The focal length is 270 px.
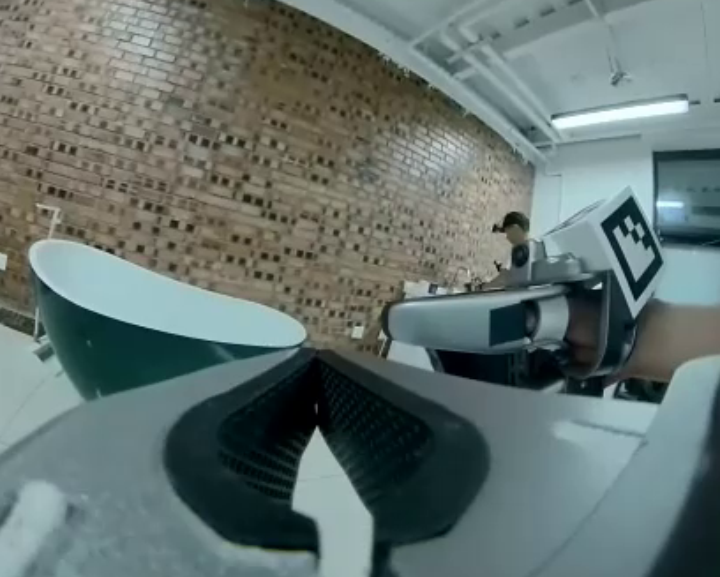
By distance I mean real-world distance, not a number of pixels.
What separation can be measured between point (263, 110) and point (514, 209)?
2.75m

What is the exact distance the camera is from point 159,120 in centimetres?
94.9

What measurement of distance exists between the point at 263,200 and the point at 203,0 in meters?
1.33

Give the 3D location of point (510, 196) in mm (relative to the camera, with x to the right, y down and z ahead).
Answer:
(1672, -912, 2661)

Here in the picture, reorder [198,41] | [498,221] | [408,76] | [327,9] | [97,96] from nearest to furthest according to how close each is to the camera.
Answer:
[97,96]
[198,41]
[327,9]
[408,76]
[498,221]

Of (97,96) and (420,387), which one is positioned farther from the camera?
(97,96)

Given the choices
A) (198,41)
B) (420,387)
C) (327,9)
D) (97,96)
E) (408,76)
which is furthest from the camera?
(408,76)

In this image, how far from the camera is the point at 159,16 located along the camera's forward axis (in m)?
0.70

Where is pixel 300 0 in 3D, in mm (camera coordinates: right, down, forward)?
(-310, -1843, 1061)

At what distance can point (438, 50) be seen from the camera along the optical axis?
1661 millimetres

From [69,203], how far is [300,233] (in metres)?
1.34

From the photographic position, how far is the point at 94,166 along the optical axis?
0.85 meters

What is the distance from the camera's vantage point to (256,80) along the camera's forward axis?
44.61 inches

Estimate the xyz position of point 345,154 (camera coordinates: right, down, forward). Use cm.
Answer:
(-7.8, -85.4, 155.8)

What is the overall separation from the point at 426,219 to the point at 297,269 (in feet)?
3.61

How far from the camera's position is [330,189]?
157.9 cm

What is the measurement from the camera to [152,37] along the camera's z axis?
743 mm

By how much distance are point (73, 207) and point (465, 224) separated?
111.91 inches

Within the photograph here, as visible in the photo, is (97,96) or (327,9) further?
(327,9)

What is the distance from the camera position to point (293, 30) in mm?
1126

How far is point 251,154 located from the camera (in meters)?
1.26

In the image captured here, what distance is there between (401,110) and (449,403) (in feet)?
6.91

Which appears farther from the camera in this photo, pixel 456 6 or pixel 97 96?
pixel 456 6
